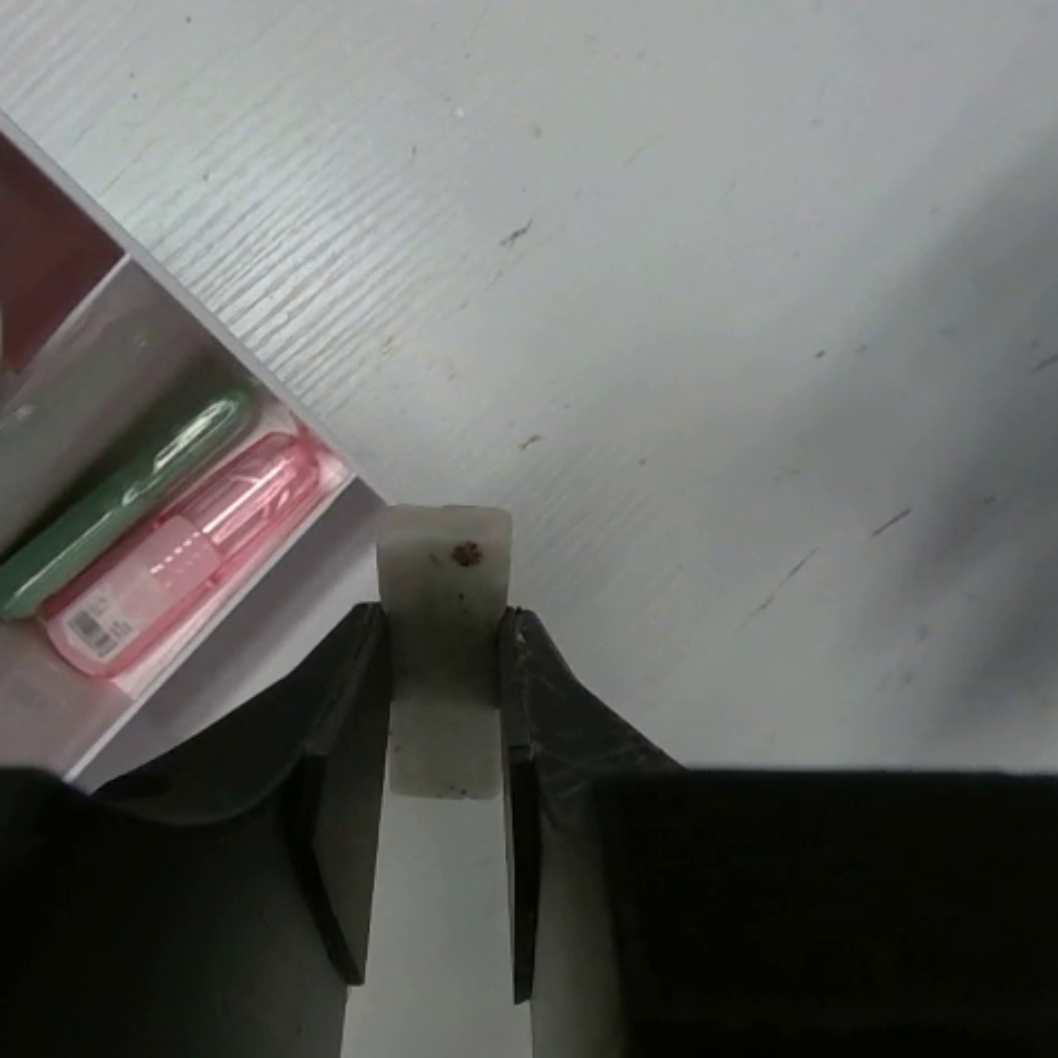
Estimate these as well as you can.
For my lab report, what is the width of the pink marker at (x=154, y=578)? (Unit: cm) 2.5cm
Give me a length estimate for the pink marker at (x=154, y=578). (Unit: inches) 3.4in
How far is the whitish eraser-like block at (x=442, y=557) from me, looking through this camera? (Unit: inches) 5.4in
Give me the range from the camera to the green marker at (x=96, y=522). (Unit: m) 0.224m
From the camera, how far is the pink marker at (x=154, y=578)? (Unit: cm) 23.4cm
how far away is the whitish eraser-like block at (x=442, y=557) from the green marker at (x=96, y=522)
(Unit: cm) 12.6cm
